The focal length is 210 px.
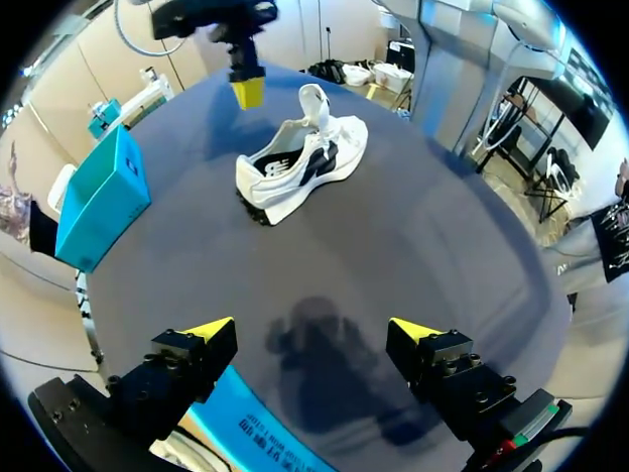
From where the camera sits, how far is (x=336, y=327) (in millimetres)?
284

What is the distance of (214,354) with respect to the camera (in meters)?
0.073

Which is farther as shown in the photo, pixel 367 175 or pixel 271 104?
pixel 271 104

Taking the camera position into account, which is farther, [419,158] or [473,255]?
[419,158]

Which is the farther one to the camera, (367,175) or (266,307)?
(367,175)

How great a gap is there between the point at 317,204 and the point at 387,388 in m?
0.323

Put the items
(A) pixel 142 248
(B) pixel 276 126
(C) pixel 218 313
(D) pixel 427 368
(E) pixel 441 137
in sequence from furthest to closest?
(E) pixel 441 137 → (B) pixel 276 126 → (A) pixel 142 248 → (C) pixel 218 313 → (D) pixel 427 368

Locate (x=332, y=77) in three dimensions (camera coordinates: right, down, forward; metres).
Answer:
(0.200, -1.779, 1.899)

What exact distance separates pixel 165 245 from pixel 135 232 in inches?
5.09

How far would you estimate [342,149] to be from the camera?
35.3cm

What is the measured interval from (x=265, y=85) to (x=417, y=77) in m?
0.600

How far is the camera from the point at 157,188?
0.423 meters

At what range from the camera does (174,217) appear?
0.379m

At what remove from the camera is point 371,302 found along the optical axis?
296 mm

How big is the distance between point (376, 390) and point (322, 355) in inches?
3.94

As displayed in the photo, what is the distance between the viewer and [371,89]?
6.278 ft

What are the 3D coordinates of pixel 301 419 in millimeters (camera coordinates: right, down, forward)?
(-18, 265, 224)

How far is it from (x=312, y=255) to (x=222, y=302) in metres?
0.164

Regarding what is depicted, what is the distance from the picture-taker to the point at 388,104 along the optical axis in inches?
69.74

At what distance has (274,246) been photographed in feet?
1.117

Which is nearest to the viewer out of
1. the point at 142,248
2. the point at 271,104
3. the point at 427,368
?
the point at 427,368

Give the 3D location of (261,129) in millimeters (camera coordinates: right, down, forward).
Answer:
(-131, -266, 474)

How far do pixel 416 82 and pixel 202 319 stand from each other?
104.0 cm
